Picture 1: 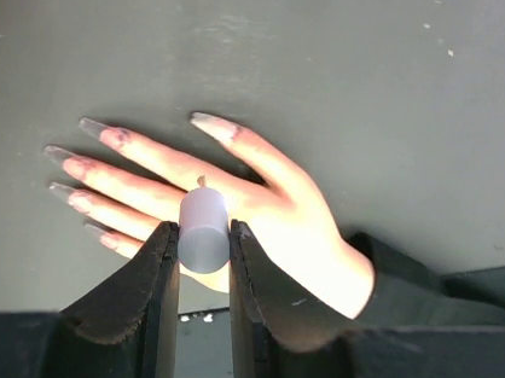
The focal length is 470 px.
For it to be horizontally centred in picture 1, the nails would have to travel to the right.
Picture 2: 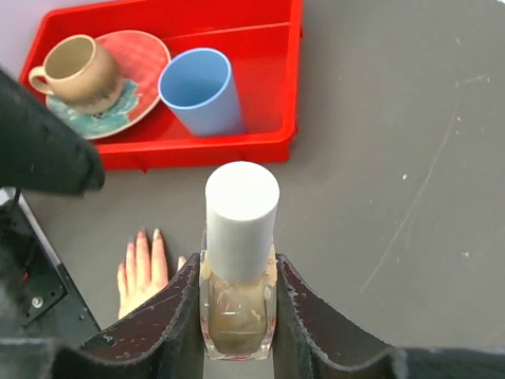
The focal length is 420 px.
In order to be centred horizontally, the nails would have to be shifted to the right.
